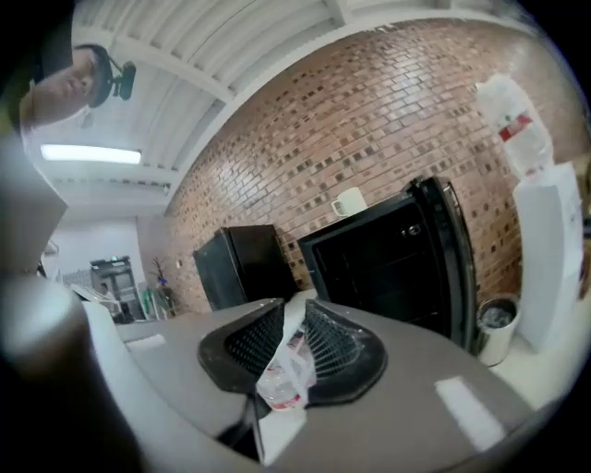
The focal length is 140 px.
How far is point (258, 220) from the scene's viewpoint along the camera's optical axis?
990 millimetres

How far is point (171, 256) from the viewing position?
188.3cm

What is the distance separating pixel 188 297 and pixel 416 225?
8.553 ft

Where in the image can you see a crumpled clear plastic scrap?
(283,374)

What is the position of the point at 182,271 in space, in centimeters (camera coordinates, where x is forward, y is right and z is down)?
(169.8, -167.5, 55.5)

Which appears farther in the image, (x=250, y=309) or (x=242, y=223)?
(x=242, y=223)

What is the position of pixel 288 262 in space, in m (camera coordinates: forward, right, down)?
(0.906, -0.048, 0.192)

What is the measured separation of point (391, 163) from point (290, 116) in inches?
28.96

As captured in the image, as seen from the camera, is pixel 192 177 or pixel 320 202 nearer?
pixel 320 202

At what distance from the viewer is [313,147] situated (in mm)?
770

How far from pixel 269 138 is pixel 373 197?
82.0 centimetres

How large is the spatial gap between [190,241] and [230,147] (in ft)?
3.914

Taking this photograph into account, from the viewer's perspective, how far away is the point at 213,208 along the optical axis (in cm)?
121.8

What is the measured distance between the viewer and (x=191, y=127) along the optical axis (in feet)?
4.068

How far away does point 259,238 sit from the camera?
0.757 m

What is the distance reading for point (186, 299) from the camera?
1765 mm

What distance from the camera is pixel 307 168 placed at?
2.619 ft

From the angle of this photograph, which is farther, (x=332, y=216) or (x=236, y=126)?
(x=236, y=126)
